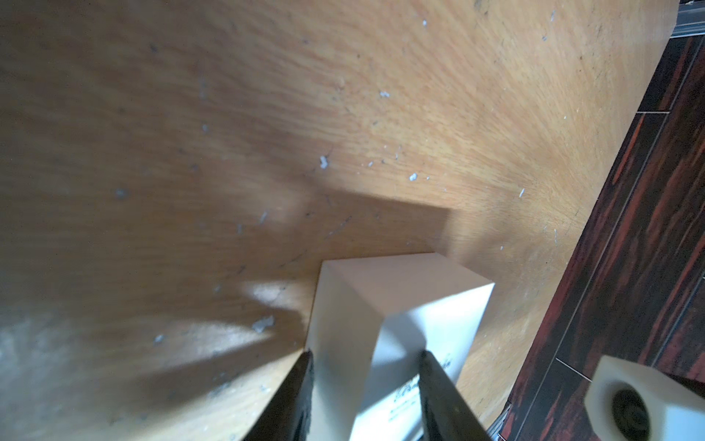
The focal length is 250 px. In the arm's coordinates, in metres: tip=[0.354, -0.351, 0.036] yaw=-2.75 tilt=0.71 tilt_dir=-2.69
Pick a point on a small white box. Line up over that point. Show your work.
Small white box: at (395, 307)
Going straight down, the gripper lands at: (356, 360)
Offset right in the picture ≈ 0.006 m
Offset up in the picture ≈ 0.029 m
Picture right, in the arm's axes = (cos(yaw), sin(yaw)) = (cos(-2.75), sin(-2.75)) = (-0.924, -0.382)
Picture up, in the arm's axes = (-sin(yaw), cos(yaw)) = (0.382, -0.924)
Move = offset right · picture right + offset up · picture up = 0.006 · (-0.924, -0.382) + 0.029 · (0.382, -0.924) = (0.006, -0.029) m
Target = tip + move = (0.354, -0.351) + (0.006, -0.029) = (0.360, -0.380) m
Distance to move = √(0.006² + (-0.029)²) = 0.030 m
Already lined up (within 0.02 m)? 0.030 ≥ 0.02, so no
